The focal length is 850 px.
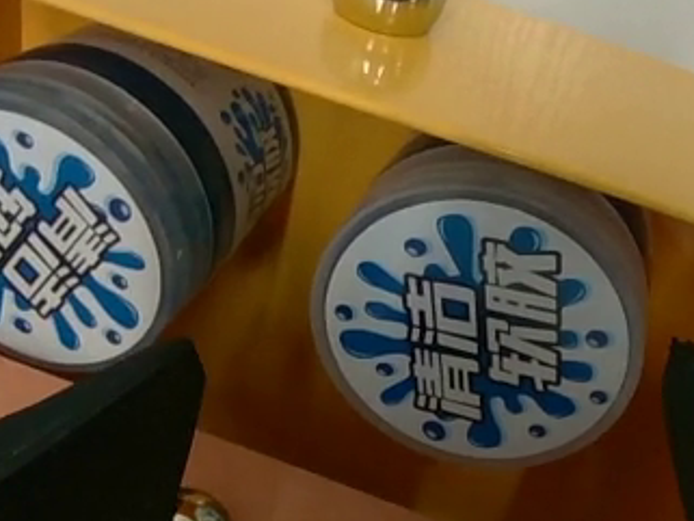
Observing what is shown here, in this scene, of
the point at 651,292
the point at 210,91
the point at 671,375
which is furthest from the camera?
the point at 651,292

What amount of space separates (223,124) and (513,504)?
0.461 ft

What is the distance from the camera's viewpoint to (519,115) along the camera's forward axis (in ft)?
0.475

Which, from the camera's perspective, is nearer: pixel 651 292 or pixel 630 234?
pixel 630 234

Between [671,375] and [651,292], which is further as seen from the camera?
[651,292]

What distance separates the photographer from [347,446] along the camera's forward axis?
261mm

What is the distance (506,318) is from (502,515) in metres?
0.121

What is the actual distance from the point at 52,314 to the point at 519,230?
10.3 centimetres

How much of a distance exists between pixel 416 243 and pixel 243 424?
0.451ft

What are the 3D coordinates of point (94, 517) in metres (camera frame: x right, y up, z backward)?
(-0.032, -0.033, -0.115)

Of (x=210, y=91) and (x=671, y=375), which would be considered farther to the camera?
(x=210, y=91)

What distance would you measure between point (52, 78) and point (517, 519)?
17.5 cm

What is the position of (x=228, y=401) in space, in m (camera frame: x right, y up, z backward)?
(-0.035, -0.043, -0.266)

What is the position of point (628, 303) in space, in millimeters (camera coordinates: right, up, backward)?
(49, -8, -143)

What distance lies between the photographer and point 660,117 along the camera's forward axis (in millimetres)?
159

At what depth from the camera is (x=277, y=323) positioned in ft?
0.831

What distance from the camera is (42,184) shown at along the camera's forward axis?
171 millimetres

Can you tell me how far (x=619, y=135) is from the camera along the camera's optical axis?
147 mm

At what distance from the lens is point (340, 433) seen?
0.854 ft

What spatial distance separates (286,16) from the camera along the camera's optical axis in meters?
0.160

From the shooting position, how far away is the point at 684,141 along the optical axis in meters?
0.153

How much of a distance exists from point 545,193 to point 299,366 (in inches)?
5.14

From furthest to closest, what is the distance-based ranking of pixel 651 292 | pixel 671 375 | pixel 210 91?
pixel 651 292
pixel 210 91
pixel 671 375
